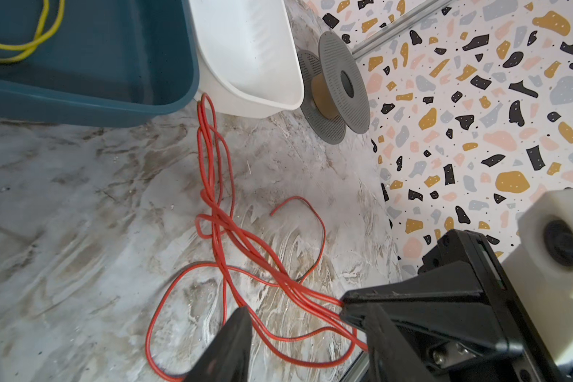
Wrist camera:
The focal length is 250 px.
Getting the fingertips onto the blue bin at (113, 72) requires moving 17.2 cm left, 7.2 cm up and 17.8 cm forward.
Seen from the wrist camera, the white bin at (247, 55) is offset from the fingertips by 8.9 cm left.
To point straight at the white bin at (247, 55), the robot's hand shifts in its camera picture up.
